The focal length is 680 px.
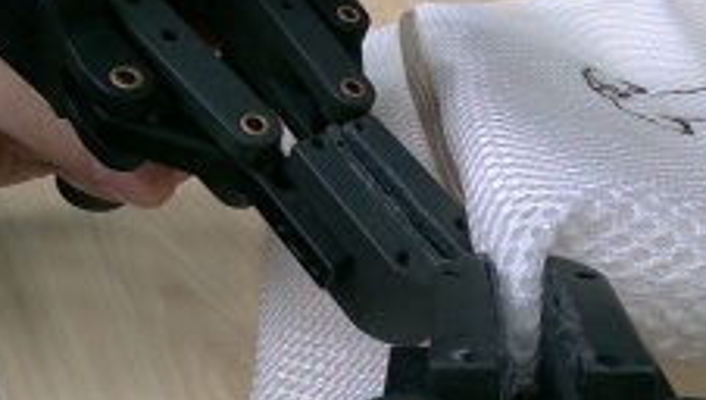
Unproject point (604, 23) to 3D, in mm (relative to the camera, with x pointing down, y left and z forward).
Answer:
(-78, -111, 294)

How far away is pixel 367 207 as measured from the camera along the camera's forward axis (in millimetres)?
117

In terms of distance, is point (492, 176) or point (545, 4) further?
point (545, 4)

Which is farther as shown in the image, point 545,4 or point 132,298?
point 545,4

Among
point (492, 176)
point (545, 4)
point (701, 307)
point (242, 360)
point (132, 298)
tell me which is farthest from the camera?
point (545, 4)

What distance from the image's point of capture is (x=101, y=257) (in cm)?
29.1

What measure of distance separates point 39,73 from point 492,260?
0.10m

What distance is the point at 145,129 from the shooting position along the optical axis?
140 millimetres

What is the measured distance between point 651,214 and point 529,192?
0.84 inches

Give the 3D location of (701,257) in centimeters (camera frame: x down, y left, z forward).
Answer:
(1.0, -5.9, 10.9)

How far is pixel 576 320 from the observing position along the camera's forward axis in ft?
0.26

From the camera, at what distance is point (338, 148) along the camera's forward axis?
13.6 centimetres

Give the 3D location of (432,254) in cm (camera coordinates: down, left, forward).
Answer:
(0.9, -1.4, 11.4)

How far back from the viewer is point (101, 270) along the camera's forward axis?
0.937 ft

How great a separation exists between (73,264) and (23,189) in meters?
0.08

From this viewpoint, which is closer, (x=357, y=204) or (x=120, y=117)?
(x=357, y=204)

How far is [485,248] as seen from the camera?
113mm

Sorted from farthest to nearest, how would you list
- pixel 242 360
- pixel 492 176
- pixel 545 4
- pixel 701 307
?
pixel 545 4 > pixel 242 360 > pixel 492 176 > pixel 701 307

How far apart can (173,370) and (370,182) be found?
0.455ft

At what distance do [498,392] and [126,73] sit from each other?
0.330 feet

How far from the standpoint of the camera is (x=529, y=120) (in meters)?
0.17

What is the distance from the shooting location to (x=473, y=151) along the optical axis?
0.15 meters

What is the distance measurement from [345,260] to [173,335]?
148 millimetres
